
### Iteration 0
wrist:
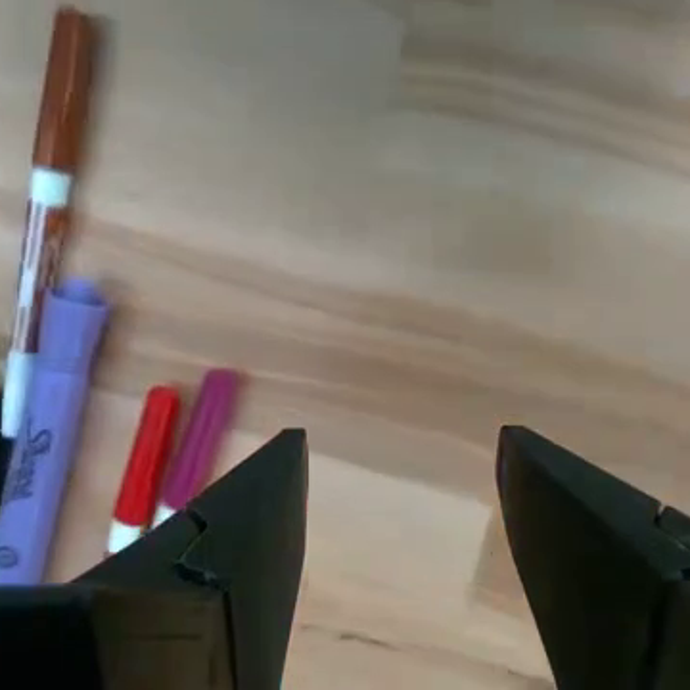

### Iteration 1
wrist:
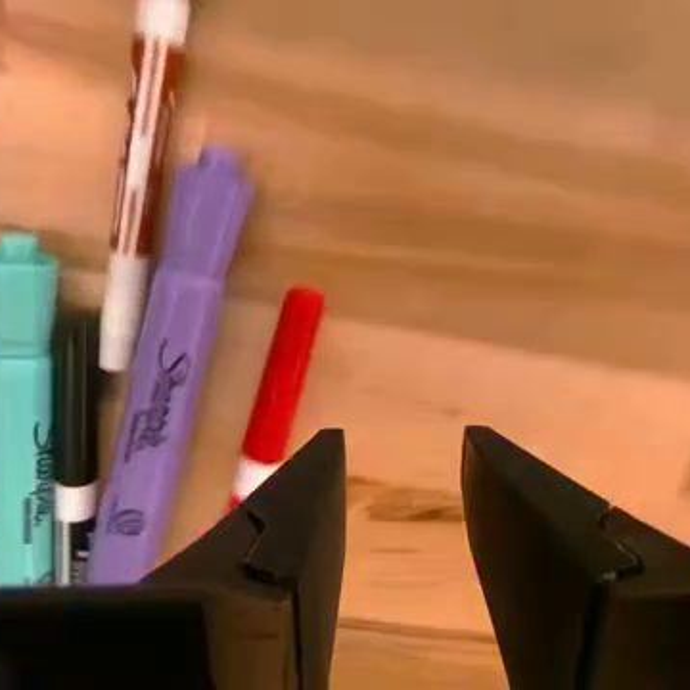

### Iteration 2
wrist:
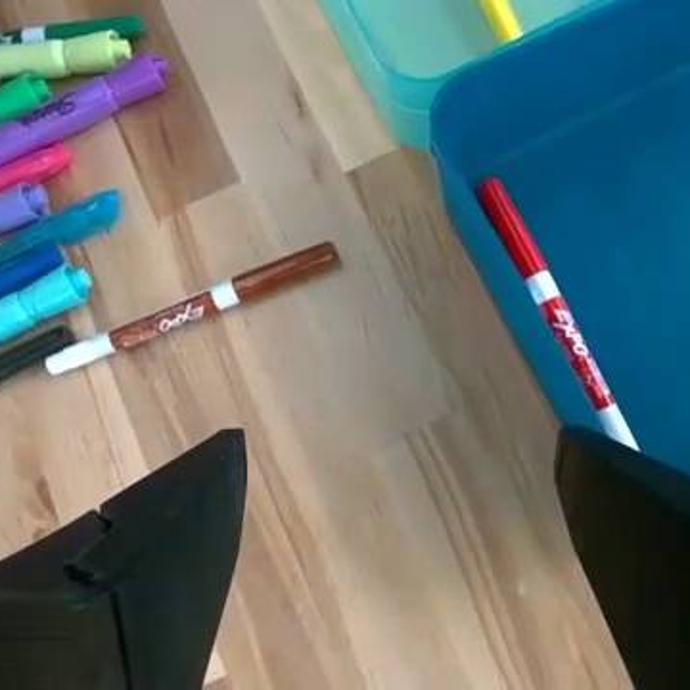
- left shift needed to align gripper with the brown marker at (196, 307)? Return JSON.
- {"answer": true}
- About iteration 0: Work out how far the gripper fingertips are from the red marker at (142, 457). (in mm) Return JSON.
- {"answer_mm": 116}
